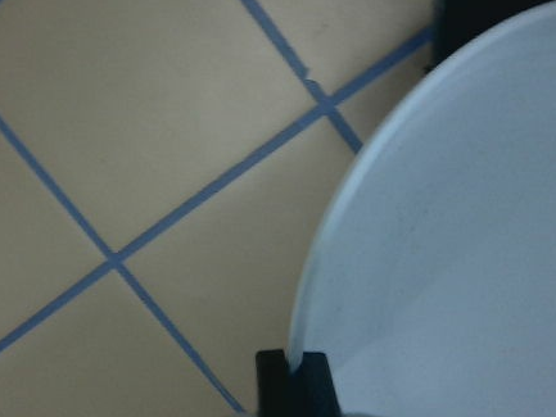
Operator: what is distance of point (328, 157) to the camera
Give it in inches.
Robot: From where the picture was taken, point (328, 157) is about 18.6 in away.
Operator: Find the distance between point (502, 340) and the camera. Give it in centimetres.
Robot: The camera sees point (502, 340) at a depth of 22.4 cm.
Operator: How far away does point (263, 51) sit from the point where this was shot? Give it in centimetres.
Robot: Looking through the camera, point (263, 51) is about 44.9 cm away.
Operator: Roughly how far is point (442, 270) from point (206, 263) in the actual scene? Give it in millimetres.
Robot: A straight line from point (442, 270) to point (206, 263) would be 338 mm long.
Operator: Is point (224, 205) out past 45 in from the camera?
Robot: no
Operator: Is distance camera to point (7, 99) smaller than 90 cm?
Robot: yes
